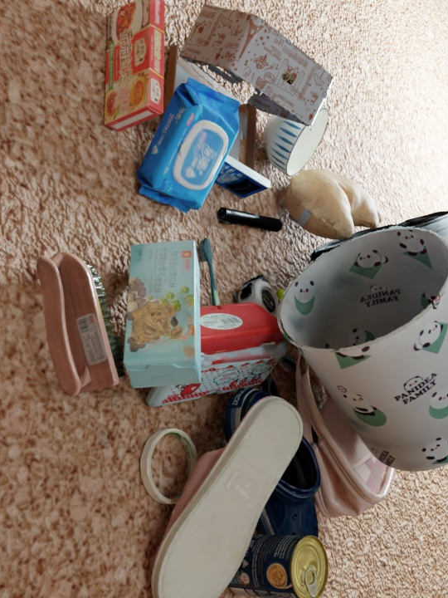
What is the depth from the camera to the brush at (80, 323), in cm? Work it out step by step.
Edges: (63, 252), (91, 391)
True size across the line of sight ≈ 14.4 cm
Apparent size = sqrt((91 - 63)^2 + (391 - 252)^2) = 142 px
Focal length ≈ 760 px
Depth = focal length * true size / apparent size = 760 * 14.4 / 142 = 77.1 cm
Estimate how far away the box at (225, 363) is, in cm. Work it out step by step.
Edges: (151, 388), (278, 361)
True size across the line of sight ≈ 15.9 cm
Apparent size = sqrt((278 - 151)^2 + (388 - 361)^2) = 130 px
Depth = focal length * true size / apparent size = 760 * 15.9 / 130 = 93.0 cm
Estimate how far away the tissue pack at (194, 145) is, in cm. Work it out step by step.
Edges: (214, 89), (160, 202)
True size across the line of sight ≈ 15.5 cm
Apparent size = sqrt((214 - 160)^2 + (202 - 89)^2) = 125 px
Depth = focal length * true size / apparent size = 760 * 15.5 / 125 = 94.2 cm
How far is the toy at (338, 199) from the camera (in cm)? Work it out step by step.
Edges: (287, 186), (379, 225)
True size across the line of sight ≈ 16.1 cm
Apparent size = sqrt((379 - 287)^2 + (225 - 186)^2) = 100 px
Depth = focal length * true size / apparent size = 760 * 16.1 / 100 = 122.4 cm
